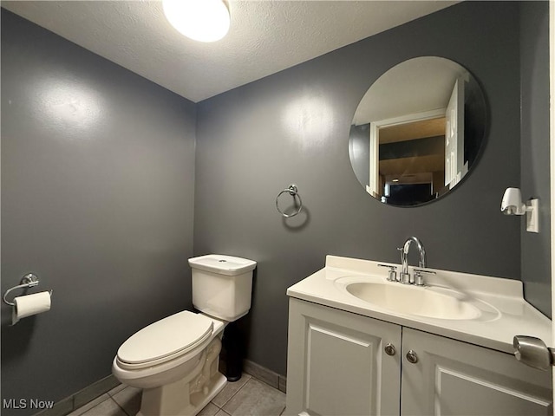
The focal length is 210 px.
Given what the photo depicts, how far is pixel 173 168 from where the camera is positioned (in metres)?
1.79

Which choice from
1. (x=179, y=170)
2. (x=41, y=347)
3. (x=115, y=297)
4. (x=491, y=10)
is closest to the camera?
(x=491, y=10)

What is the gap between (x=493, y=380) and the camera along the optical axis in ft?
1.89

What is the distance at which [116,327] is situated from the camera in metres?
1.44

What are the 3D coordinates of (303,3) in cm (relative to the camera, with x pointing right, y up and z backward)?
(13, 99, -101)

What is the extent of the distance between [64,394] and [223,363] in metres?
0.92

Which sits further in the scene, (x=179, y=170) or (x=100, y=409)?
(x=179, y=170)

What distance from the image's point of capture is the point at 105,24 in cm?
115

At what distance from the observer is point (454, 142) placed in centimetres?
100

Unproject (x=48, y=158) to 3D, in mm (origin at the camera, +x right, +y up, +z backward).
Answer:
(-1287, 280, -1182)

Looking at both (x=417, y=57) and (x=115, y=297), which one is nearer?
(x=417, y=57)

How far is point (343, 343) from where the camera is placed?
80 cm

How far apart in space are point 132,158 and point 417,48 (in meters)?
1.89

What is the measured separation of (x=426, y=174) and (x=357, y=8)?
89 cm

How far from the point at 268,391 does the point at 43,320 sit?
4.55 feet

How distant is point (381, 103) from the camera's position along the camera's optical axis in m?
1.17

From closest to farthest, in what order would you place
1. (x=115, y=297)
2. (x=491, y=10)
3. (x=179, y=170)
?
(x=491, y=10) → (x=115, y=297) → (x=179, y=170)

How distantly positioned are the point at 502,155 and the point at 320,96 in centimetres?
96

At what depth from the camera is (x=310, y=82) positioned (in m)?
1.40

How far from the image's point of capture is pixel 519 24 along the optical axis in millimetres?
890

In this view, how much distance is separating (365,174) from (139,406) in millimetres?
1950

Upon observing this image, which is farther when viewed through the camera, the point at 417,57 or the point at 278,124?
the point at 278,124

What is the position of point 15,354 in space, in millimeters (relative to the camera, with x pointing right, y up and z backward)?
(-1341, -751, -1076)
